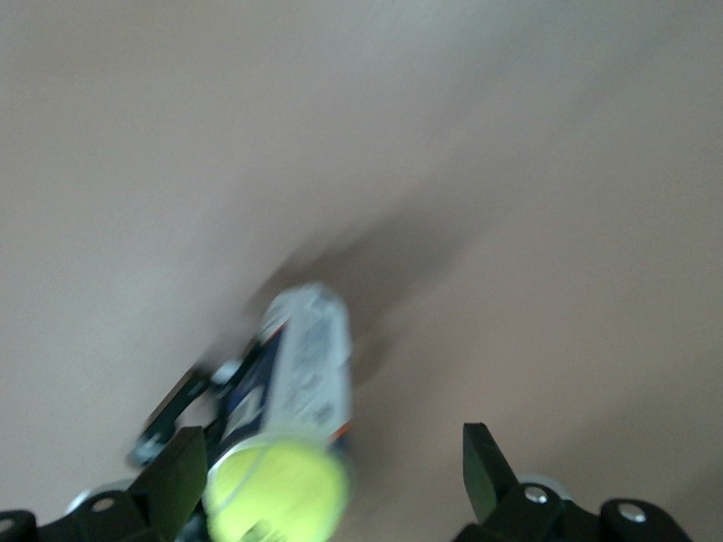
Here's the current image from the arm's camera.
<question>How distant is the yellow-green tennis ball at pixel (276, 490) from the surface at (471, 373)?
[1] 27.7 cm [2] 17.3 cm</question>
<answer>[1] 27.7 cm</answer>
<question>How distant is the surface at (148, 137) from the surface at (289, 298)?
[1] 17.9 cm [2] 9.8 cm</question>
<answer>[1] 17.9 cm</answer>
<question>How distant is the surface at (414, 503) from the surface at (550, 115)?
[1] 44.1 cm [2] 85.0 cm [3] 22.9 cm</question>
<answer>[1] 44.1 cm</answer>
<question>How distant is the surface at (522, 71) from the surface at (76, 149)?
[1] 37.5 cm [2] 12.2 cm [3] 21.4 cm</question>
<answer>[1] 37.5 cm</answer>
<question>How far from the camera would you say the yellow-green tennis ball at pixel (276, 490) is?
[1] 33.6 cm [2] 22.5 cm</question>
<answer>[2] 22.5 cm</answer>
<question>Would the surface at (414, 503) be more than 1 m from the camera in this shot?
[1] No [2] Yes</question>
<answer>[1] No</answer>
